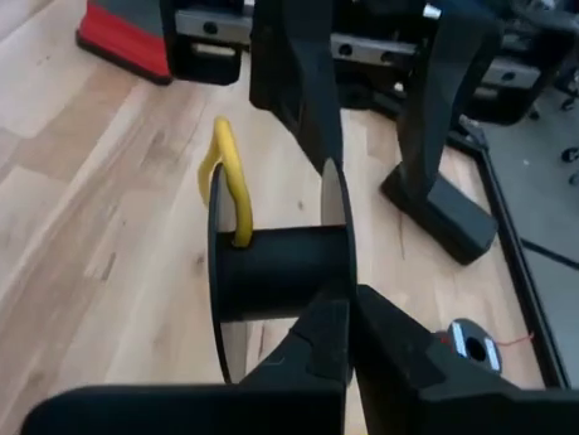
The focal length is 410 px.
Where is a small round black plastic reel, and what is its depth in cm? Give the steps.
Location: (473, 344)
Edges: (452, 323), (500, 371)
Span in pixels = √((500 - 452)² + (371 - 323)²) = 68 px
Actual span ≈ 6.4 cm
Depth = focal length · actual span / span in pixels = 410 · 6.4 / 68 = 38.6 cm
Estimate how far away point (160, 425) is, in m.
0.035
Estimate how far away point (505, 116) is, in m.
0.221
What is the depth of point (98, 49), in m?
0.461
